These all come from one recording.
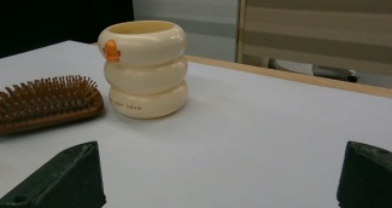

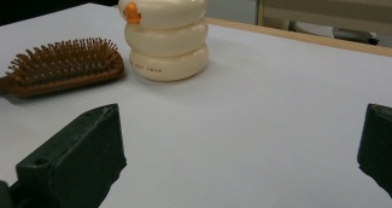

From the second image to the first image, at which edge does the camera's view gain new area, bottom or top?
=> Top
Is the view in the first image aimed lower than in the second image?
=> No
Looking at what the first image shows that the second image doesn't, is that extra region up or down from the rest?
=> Up
